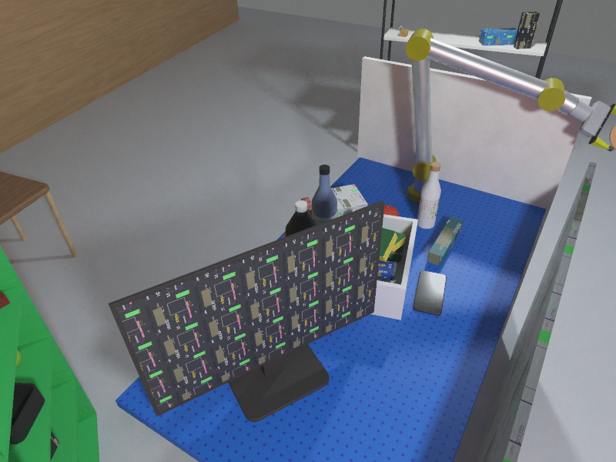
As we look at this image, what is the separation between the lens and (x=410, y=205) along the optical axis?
5.537 ft

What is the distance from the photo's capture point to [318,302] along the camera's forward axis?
1.069 metres

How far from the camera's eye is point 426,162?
1.603 meters

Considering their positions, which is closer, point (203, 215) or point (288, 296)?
point (288, 296)

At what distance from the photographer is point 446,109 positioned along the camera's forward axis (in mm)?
1642

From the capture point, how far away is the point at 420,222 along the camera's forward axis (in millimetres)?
1578

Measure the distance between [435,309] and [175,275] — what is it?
1574 millimetres

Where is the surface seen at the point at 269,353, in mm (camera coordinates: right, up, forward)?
(-87, -279, 1081)

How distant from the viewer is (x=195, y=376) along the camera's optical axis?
99.4cm

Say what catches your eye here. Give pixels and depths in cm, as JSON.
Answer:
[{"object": "monitor", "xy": [254, 316], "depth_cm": 98.3}, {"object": "phone", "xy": [430, 292], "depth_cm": 134.7}, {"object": "box", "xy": [445, 241], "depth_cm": 146.9}, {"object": "bottle", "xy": [430, 199], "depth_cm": 150.6}]

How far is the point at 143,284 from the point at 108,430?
30.99 inches

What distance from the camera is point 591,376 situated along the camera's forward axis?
195.3 centimetres

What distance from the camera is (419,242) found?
1.528 m

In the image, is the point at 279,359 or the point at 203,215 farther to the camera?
the point at 203,215

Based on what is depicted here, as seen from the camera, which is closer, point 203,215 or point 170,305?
point 170,305

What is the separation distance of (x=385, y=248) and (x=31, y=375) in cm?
113.4

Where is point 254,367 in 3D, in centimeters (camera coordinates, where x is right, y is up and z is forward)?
(-12.3, -31.3, 108.3)

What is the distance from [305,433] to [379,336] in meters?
0.325
